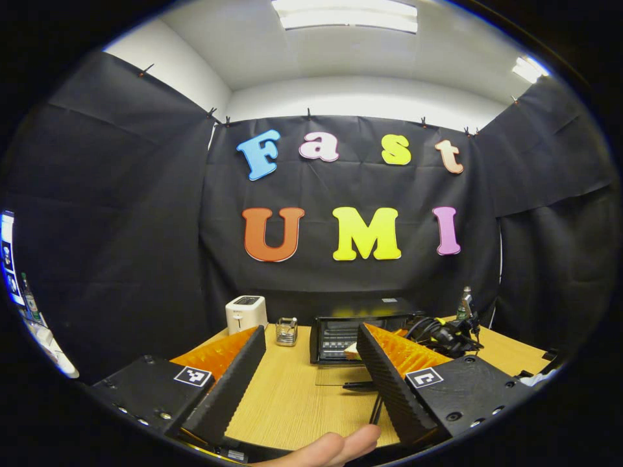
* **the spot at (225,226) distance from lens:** 0.977 m
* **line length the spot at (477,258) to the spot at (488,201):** 0.388 m
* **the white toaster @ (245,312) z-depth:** 0.630 m
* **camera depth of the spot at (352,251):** 0.942 m
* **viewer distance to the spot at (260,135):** 1.061 m
